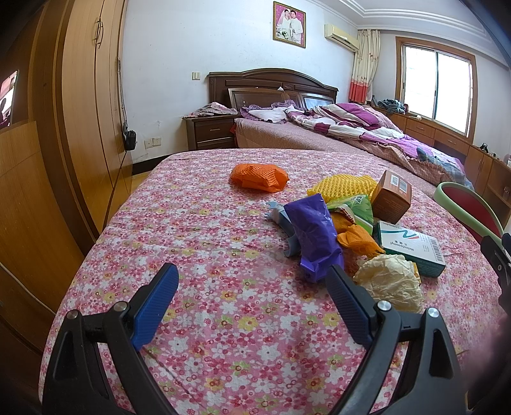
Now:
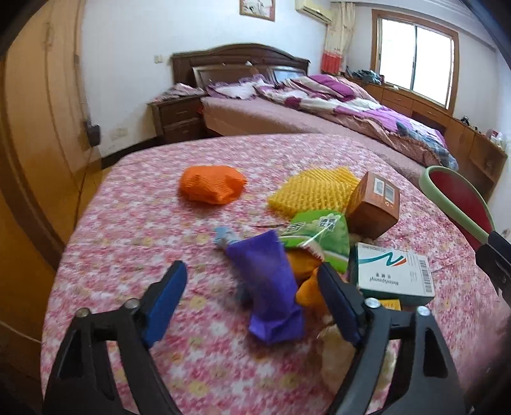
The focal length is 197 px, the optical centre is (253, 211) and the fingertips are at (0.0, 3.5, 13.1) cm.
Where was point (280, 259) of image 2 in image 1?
[325, 213]
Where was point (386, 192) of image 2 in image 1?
[400, 184]
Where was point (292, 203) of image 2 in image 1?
[327, 193]
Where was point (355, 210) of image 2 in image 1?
[376, 197]
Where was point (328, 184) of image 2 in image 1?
[355, 182]
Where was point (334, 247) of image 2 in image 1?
[362, 215]
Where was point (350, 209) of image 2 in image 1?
[373, 199]
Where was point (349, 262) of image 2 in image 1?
[373, 232]
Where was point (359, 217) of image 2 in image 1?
[380, 205]
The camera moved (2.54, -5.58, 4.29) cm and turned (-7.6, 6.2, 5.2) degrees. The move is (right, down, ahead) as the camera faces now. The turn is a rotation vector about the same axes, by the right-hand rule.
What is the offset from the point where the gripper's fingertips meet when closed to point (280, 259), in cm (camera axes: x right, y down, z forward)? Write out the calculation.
In image 1: (325, 213)
Lens distortion: small
With the camera's turn undone = (325, 213) rotated by (7.6, -6.2, -5.2) degrees = (301, 182)
Disparity in y = 182 − 259 = -77 px
Pixels from centre = 182 − 211 = -29 px
Depth = (focal length × move down − pixels from centre × move ahead) / disparity = (197 × (-5.58) − (-29) × 4.29) / (-77) = (-1099.26 − (-124.41)) / (-77) = -974.85 / (-77) = 12.7 cm
Right of the camera = (x − centre x) × depth / focal length = (280 − 253) × 12.7 / 197 = 1.7 cm
Down from the camera = (y − centre y) × depth / focal length = (259 − 211) × 12.7 / 197 = 3.1 cm
From the fingertips = (right, down, depth) − fingertips = (1.7, 3.1, 12.7) − (0.0, 3.5, 13.1) = (1.7, -0.4, -0.4) cm
Between the fingers? yes
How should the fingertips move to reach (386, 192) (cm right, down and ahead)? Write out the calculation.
In image 1: (400, 184)
Lens distortion: too large to triangulate
Depth by eye ≈ 16.0 cm
Right of the camera ≈ 13.1 cm
Down from the camera ≈ -1.8 cm
From the fingertips = (right, down, depth) − fingertips = (13.1, -1.8, 16.0) − (0.0, 3.5, 13.1) = (13.1, -5.3, 2.9) cm
Between the fingers? no
